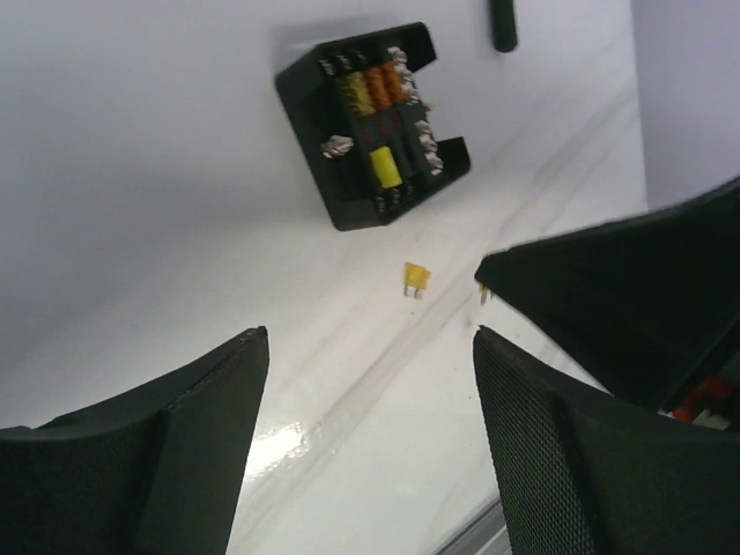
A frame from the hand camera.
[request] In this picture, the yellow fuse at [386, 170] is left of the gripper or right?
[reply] Right
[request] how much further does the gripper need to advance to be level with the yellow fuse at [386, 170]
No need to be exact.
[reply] 10 cm
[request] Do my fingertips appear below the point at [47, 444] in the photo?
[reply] No
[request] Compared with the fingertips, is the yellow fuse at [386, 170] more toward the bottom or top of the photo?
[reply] Top
